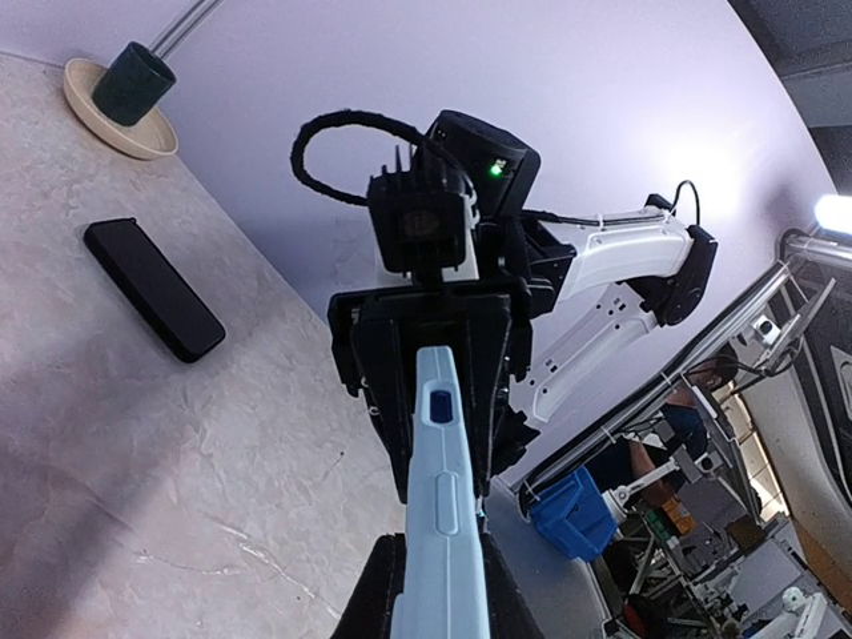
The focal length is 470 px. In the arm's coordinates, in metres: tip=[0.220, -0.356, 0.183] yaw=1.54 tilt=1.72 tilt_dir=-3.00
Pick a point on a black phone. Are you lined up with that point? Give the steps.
Black phone: pixel (120, 245)
Spot straight below the gripper: below the image
Gap right in the image ≈ -0.219 m
Gap up in the image ≈ 0.264 m
Image right, in the arm's axes = (cos(yaw), sin(yaw)) = (cos(1.54), sin(1.54)) = (0.031, 1.000)
Image up, in the arm's axes = (-sin(yaw), cos(yaw)) = (-1.000, 0.031)
Move = gap right · image right + gap up · image up = -0.219 · (0.031, 1.000) + 0.264 · (-1.000, 0.031) = (-0.271, -0.211) m
Goal = tip + move = (0.220, -0.356) + (-0.271, -0.211) = (-0.051, -0.567) m
Distance to move = √((-0.271)² + (-0.211)²) = 0.343 m
Lined up (within 0.02 m)? 0.343 ≥ 0.02, so no
